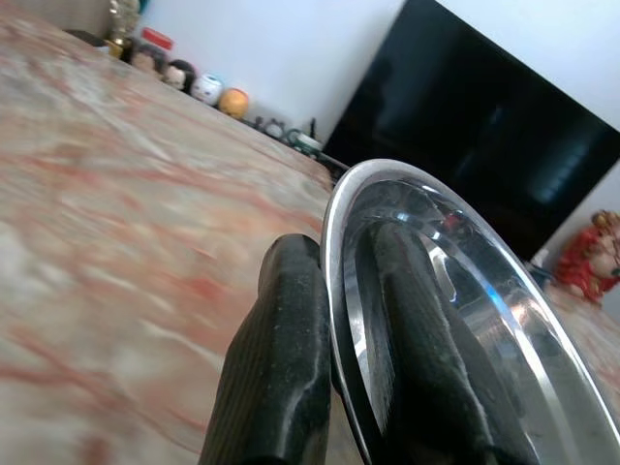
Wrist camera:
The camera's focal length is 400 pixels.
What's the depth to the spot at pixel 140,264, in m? Estimated at 0.317m.
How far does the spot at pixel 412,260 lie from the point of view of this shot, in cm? The spot at pixel 412,260 sits about 7.9cm away.
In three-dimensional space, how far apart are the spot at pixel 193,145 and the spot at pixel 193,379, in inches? My estimate is 16.8in.
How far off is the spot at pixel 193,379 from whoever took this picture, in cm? The spot at pixel 193,379 sits about 25.2cm away.
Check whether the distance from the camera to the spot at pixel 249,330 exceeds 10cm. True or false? False.
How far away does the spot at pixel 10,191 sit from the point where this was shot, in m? It's about 0.311m away.
